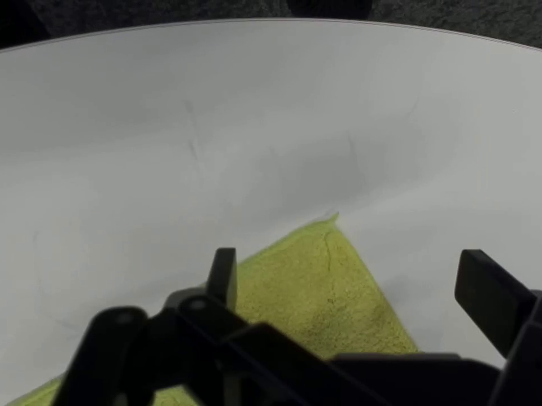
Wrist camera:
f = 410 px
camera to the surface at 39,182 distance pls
Around 21.7 cm.

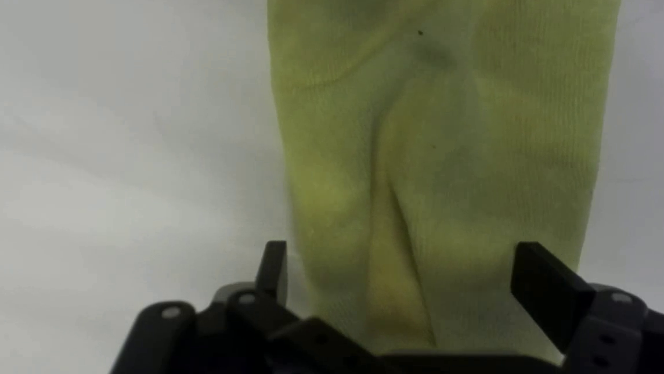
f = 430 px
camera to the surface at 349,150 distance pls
Around 17.0 cm.

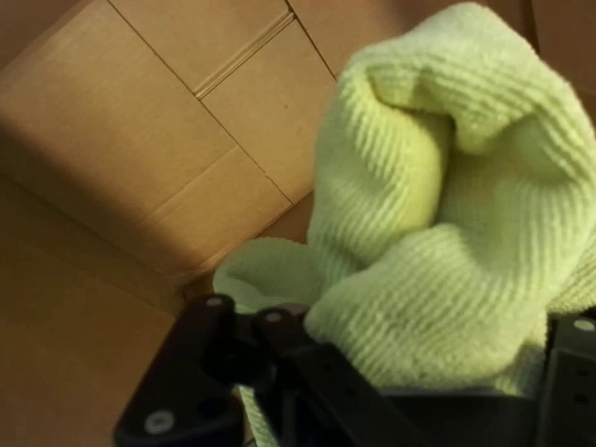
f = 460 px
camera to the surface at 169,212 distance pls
Around 48.5 cm.

